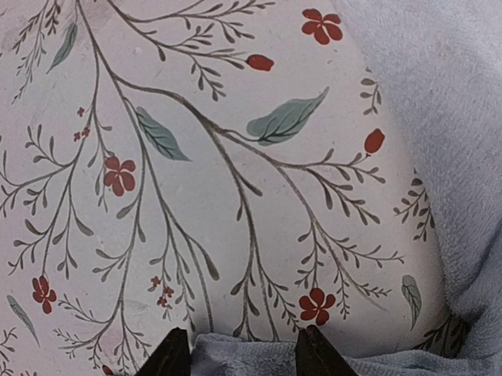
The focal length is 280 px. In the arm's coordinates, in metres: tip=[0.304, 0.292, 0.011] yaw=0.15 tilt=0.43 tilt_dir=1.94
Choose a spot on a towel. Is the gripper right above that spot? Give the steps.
Towel: pixel (433, 51)
Where the gripper would land: (242, 339)
Error right in the picture ~ 0.077 m
Error up in the picture ~ 0.106 m
Picture right, in the arm's axes = (cos(yaw), sin(yaw)) = (cos(0.15), sin(0.15)) = (0.989, 0.149)
Picture up, in the arm's axes = (-sin(yaw), cos(yaw)) = (-0.149, 0.989)
Move = error right * picture right + error up * picture up = 0.077 * (0.989, 0.149) + 0.106 * (-0.149, 0.989) = (0.060, 0.116) m
New position = tip + move = (0.304, 0.292) + (0.060, 0.116) = (0.364, 0.408) m
Distance to move = sqrt(0.060**2 + 0.116**2) = 0.131 m
Lined up (within 0.02 m)? 0.131 >= 0.02, so no
